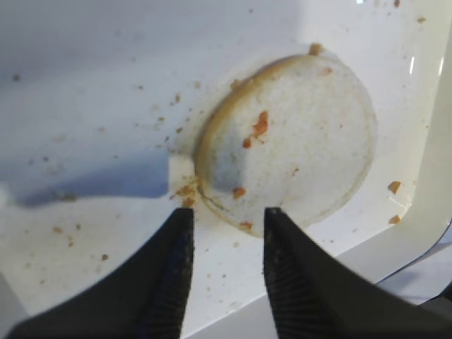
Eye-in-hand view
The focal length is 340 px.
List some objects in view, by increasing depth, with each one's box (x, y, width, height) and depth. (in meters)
1. white plastic tray: [0, 0, 452, 336]; 0.117 m
2. brown crumb: [230, 79, 12, 12]; 0.137 m
3. brown crumb: [253, 111, 15, 27]; 0.138 m
4. brown crumb: [243, 136, 8, 12]; 0.140 m
5. brown crumb: [309, 43, 15, 13]; 0.148 m
6. brown crumb: [232, 187, 14, 13]; 0.150 m
7. brown crumb: [182, 197, 13, 11]; 0.152 m
8. brown crumb: [240, 222, 13, 9]; 0.161 m
9. brown crumb: [388, 182, 13, 12]; 0.227 m
10. brown crumb: [388, 215, 13, 10]; 0.247 m

